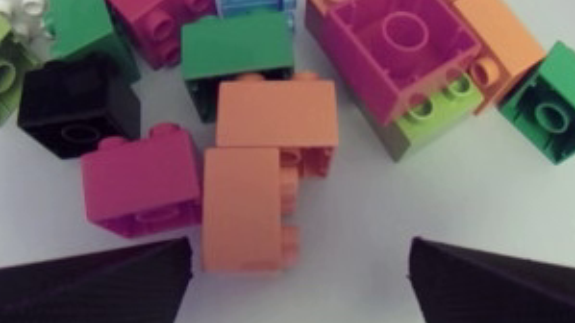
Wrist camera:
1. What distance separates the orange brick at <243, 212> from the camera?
Estimated at 106 mm.
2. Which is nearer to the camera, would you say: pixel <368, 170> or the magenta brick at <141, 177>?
The magenta brick at <141, 177> sits closer.
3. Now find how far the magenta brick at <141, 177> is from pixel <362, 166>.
Somewhere around 71 mm.
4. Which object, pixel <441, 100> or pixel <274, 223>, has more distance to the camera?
Probably pixel <441, 100>.
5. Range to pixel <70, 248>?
Approximately 133 mm.
